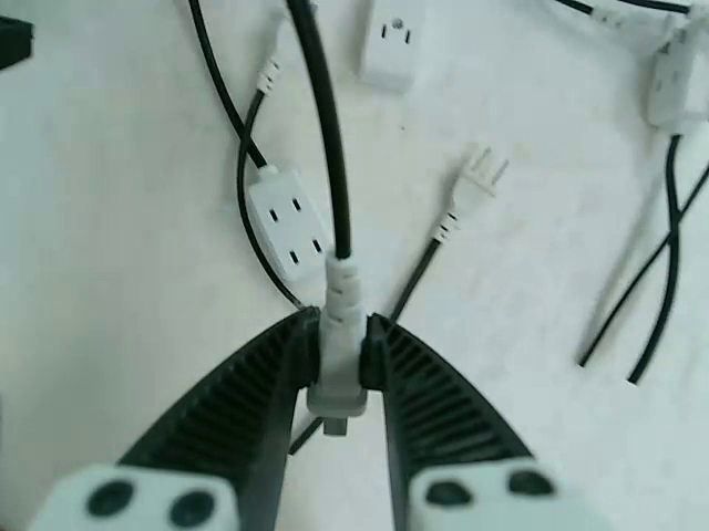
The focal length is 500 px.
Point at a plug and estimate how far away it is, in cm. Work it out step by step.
Pixel: (483, 170)
Opposite edges: (449, 239), (493, 152)
Apparent size = sqrt((493 - 449)^2 + (239 - 152)^2) = 97 px
Physical size: about 5.2 cm
Depth = focal length * physical size / apparent size = 500 * 5.2 / 97 = 26.8 cm
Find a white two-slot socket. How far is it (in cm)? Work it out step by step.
Pixel: (394, 32)
Opposite edges: (365, 39), (420, 47)
Apparent size = sqrt((420 - 365)^2 + (47 - 39)^2) = 56 px
Physical size: about 2.7 cm
Depth = focal length * physical size / apparent size = 500 * 2.7 / 56 = 24.1 cm
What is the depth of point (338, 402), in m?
0.128
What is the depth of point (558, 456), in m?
0.260
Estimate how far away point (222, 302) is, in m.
0.251
